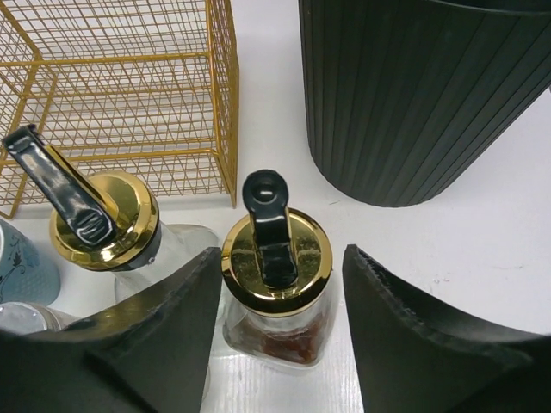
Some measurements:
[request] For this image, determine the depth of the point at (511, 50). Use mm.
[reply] 190 millimeters
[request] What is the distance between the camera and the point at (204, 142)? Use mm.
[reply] 453 millimeters
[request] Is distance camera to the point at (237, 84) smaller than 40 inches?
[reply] Yes
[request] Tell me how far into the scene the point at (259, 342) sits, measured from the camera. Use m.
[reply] 0.16 meters
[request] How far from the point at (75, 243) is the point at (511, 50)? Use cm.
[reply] 22 centimeters
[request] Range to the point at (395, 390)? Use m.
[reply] 0.08 meters
